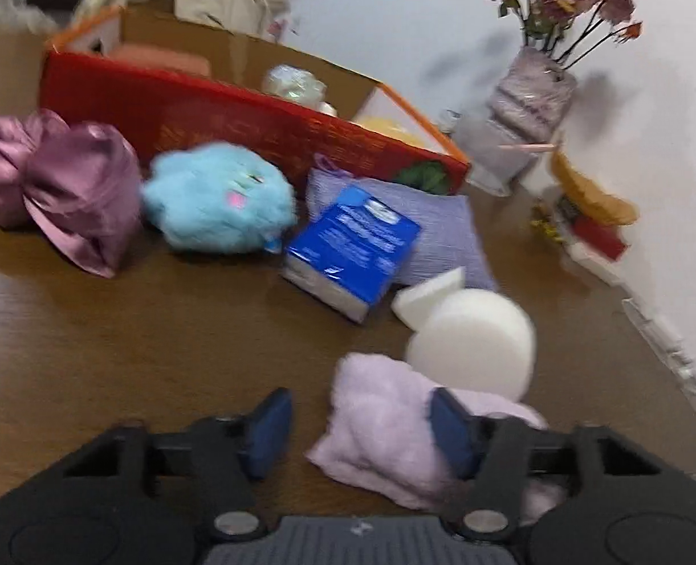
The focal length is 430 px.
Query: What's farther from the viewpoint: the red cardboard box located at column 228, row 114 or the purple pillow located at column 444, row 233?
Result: the purple pillow
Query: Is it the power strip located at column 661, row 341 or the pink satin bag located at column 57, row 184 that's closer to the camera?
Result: the pink satin bag
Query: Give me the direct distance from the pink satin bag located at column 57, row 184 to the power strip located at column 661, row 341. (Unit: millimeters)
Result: 664 millimeters
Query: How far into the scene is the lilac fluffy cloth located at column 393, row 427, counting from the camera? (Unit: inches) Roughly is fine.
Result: 6 inches
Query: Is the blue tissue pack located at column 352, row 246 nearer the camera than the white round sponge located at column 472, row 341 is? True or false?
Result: false
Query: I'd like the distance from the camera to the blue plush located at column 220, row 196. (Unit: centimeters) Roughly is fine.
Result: 21 centimeters
